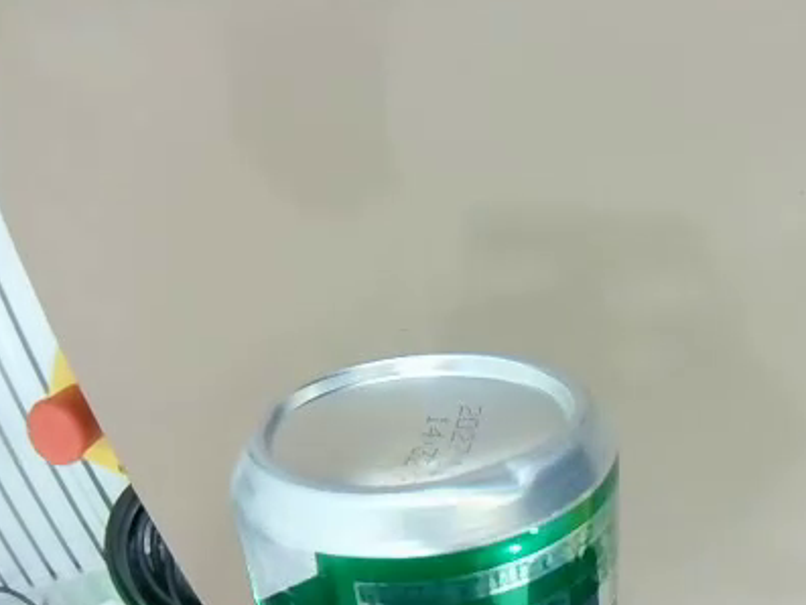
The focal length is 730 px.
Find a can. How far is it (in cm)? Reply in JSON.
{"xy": [423, 498], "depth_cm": 8.9}
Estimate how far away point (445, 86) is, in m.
0.250
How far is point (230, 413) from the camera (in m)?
0.292
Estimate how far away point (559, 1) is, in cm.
23.8
